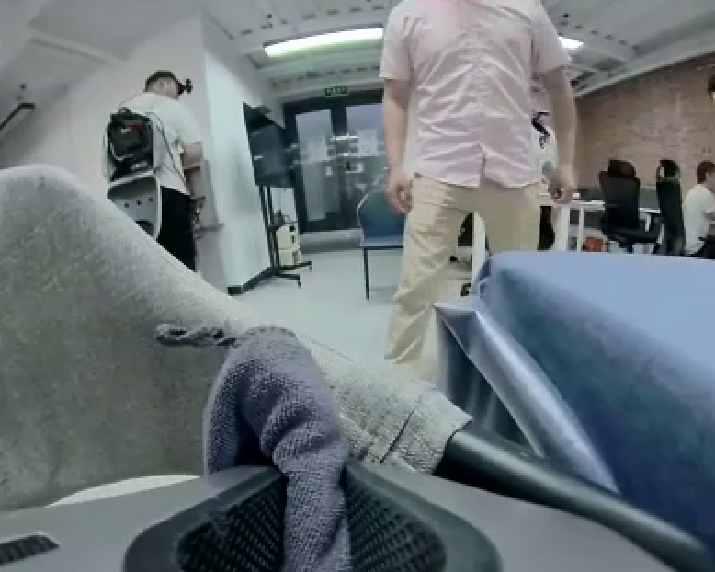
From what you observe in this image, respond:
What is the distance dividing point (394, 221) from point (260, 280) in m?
1.678

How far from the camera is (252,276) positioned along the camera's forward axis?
2.988m

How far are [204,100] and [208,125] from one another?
0.860 ft

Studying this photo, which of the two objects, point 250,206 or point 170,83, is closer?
point 170,83

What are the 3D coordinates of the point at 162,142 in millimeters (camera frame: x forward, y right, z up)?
(1218, -1008, 810)

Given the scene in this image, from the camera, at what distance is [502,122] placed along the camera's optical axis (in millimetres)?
689

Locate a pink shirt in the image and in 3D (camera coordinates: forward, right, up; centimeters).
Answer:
(467,91), at (66.9, 30.2, 52.1)

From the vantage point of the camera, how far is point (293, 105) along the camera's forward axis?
4.624 meters

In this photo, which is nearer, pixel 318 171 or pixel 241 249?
pixel 241 249

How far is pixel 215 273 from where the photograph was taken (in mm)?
2533

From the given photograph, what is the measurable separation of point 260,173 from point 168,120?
1.276 metres

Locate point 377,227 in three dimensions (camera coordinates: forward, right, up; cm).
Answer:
(244.8, 18.0, 51.5)

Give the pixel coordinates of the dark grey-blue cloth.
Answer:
[278,422]

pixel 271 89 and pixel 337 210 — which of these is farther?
pixel 337 210

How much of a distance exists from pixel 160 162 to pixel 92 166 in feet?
7.669

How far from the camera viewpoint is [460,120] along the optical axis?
2.290 ft

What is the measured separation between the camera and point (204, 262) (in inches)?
97.77

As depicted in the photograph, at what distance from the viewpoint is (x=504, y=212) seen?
0.779m

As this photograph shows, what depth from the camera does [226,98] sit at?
8.240 ft
